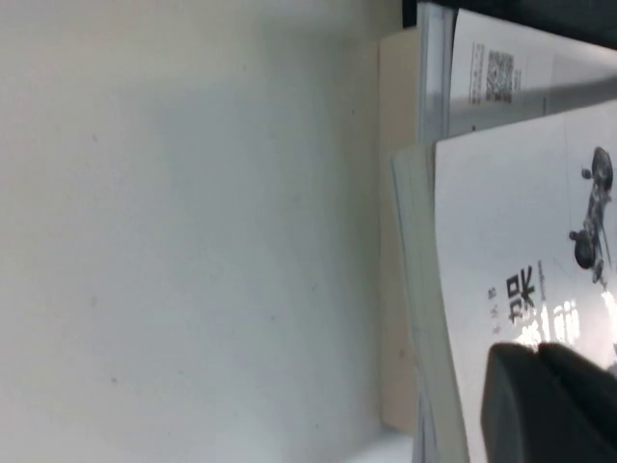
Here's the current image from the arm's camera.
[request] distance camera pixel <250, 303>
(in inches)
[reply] 8.4 in
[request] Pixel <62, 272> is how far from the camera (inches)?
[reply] 6.7 in
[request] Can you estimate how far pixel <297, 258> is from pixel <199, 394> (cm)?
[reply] 6.3 cm
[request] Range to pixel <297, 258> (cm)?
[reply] 22.8 cm
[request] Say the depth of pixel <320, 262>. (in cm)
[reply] 23.5 cm
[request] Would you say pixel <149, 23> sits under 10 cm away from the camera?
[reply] Nope
